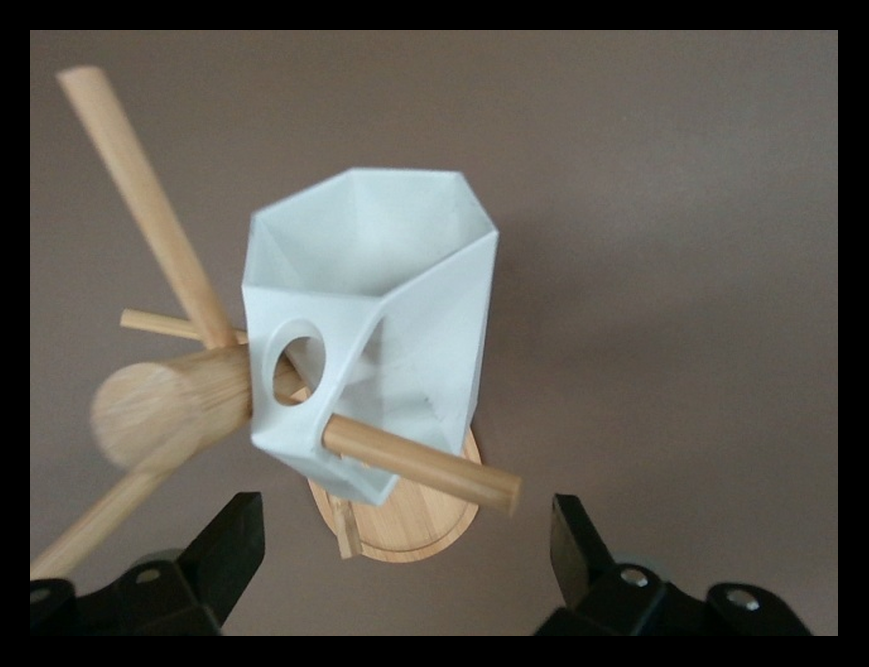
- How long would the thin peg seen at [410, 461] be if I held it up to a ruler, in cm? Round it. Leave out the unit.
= 5
